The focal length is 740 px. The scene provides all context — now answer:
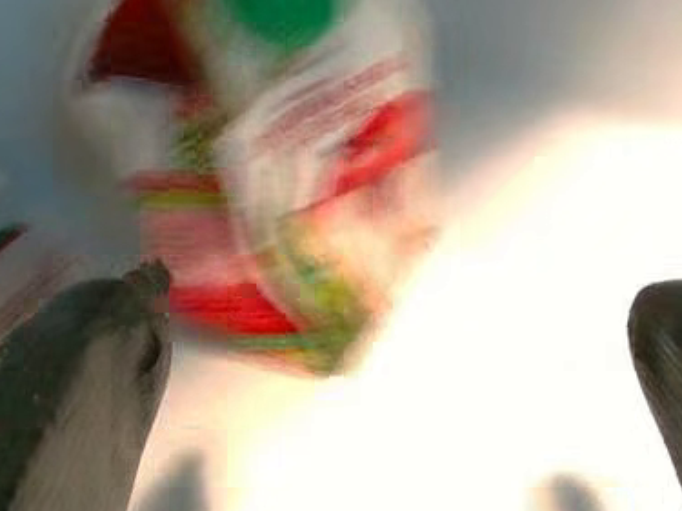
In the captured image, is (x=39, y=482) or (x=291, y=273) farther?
(x=291, y=273)

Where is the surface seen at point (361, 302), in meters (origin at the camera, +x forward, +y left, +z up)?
(0.201, -0.005, -0.013)

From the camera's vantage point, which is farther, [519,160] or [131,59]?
[519,160]

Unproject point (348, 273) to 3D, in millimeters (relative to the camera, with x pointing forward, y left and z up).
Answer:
(197, -2, -5)

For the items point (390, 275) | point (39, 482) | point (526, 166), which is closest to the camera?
point (39, 482)

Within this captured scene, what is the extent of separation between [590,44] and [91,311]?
0.266 metres

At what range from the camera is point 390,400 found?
185mm

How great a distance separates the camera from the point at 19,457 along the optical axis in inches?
2.44

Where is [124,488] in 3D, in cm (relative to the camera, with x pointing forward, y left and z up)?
(8.9, 2.6, -2.8)

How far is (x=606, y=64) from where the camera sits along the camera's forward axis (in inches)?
11.61

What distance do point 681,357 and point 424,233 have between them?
0.481ft

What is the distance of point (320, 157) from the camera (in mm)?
185

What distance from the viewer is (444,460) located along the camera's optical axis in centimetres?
17.0

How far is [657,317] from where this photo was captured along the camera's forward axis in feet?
0.298

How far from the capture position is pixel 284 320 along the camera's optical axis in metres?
0.186

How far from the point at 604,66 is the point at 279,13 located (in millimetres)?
177

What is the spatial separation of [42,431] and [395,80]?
0.152 m

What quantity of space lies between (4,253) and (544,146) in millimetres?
197

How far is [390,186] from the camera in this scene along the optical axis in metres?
0.208

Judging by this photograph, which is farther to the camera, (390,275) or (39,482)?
(390,275)

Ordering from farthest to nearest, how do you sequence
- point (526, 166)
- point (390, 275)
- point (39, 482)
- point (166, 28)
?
point (526, 166) → point (390, 275) → point (166, 28) → point (39, 482)

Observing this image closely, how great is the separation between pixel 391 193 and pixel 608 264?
73mm

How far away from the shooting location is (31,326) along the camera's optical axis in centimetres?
8.0
